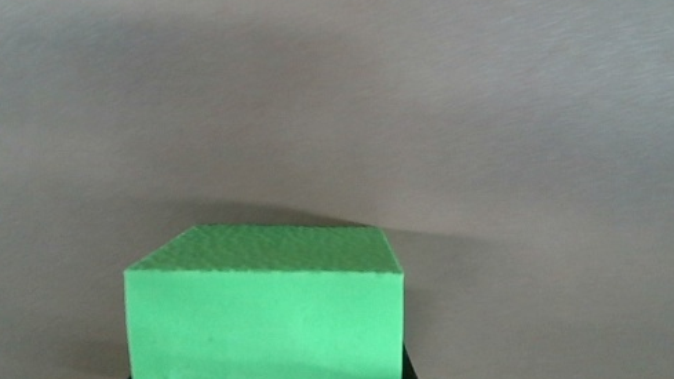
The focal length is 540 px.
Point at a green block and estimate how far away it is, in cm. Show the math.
Pixel: (266, 328)
Opposite edges: (131, 355), (400, 355)
Span in the image = 400 - 131 = 269 px
Physical span: about 5.6 cm
Distance = focal length * physical span / span in the image = 540 * 5.6 / 269 = 11.2 cm
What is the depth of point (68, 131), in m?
0.169
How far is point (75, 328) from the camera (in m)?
0.180
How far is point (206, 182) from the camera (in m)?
0.169
